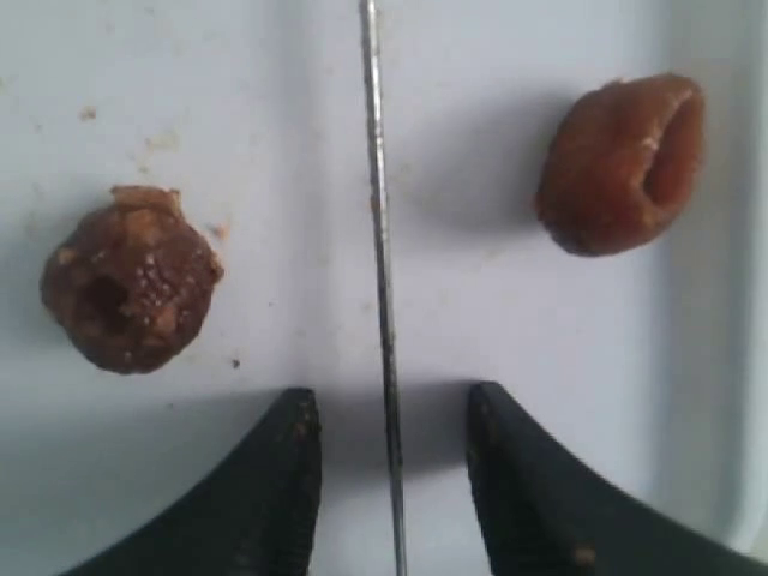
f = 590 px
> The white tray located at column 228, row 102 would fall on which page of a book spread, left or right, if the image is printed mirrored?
right
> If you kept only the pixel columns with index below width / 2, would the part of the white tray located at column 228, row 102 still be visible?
yes
